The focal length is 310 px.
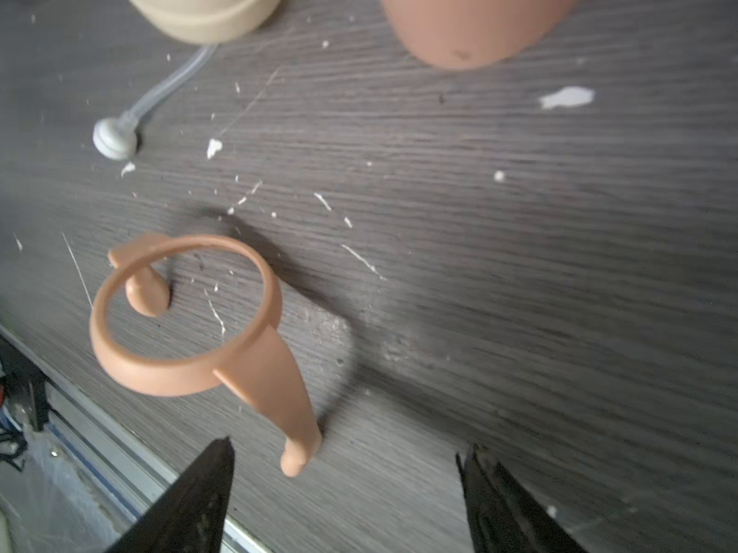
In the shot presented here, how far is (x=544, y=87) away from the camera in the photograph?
0.082m

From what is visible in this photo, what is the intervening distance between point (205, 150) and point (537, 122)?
0.441 ft

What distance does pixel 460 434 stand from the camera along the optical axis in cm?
10.8

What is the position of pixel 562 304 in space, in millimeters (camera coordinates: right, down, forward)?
(53, 7, 88)

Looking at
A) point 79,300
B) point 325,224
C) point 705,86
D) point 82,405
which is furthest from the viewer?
point 82,405

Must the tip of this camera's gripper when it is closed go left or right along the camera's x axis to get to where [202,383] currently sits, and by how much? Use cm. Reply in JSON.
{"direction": "left", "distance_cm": 4.8}

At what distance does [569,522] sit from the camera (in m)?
0.096

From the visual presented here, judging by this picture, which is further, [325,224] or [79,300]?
[79,300]

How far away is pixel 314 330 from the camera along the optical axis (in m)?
0.129

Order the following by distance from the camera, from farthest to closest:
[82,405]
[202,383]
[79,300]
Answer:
[82,405] > [79,300] > [202,383]

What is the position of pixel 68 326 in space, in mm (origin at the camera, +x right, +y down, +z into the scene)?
(-249, 39, 247)

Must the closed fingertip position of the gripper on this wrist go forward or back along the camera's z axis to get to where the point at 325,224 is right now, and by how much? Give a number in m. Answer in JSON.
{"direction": "forward", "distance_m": 0.023}

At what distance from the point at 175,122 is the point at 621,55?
0.171 m

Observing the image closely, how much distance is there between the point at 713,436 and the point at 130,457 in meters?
0.319

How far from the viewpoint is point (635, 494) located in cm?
8.7

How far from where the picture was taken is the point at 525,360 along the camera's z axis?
0.095 m

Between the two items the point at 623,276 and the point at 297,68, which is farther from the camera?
the point at 297,68

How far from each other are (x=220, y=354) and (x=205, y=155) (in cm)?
9.3

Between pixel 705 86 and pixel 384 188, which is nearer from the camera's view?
pixel 705 86

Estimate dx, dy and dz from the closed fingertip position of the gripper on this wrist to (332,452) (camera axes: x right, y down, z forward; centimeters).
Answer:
(-1.3, 2.1, 4.0)

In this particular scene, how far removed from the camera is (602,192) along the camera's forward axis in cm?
8.0

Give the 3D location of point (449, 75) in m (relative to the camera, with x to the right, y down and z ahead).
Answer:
(0.023, -0.054, 0.091)

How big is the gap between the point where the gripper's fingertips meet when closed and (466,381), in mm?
41

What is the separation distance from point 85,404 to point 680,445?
0.369 metres

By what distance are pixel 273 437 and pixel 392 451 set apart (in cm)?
6.4

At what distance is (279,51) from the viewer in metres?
0.115

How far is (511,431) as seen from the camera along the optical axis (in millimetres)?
100
